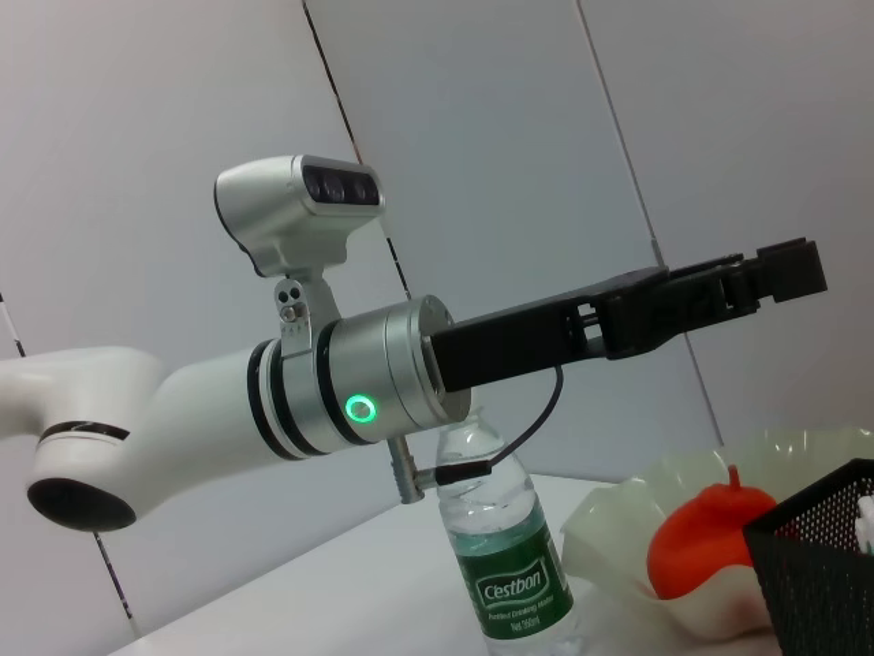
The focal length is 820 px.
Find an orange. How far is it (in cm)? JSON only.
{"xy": [709, 532], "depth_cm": 47.5}
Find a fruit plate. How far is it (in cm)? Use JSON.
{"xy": [642, 513], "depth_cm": 58.7}
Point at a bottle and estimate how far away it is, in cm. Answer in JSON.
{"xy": [508, 559], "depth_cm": 48.2}
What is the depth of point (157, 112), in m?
0.872
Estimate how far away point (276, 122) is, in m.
0.929
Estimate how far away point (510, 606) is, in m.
0.485
